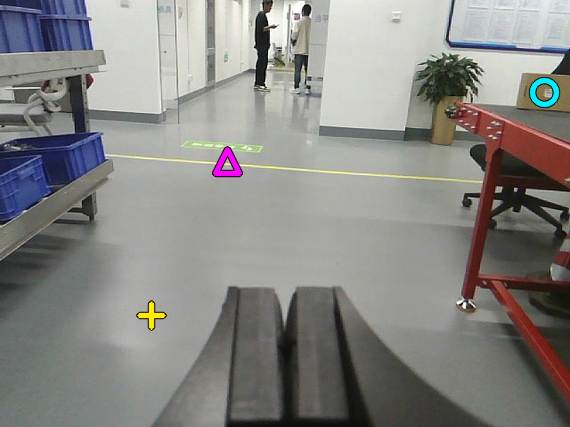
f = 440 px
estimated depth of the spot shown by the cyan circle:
1.87m
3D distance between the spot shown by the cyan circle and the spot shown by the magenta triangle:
2.53m
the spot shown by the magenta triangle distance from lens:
3.83m
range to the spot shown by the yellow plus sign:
1.65m
